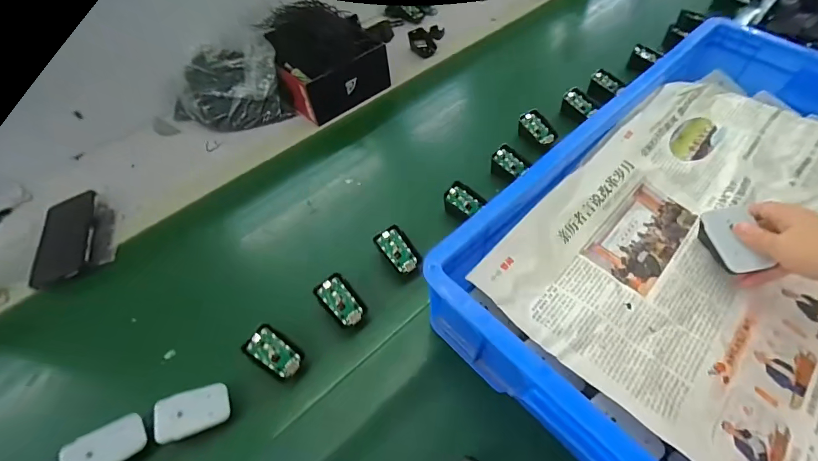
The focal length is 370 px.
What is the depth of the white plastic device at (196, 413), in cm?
40.2
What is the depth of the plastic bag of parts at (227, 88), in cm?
69.5
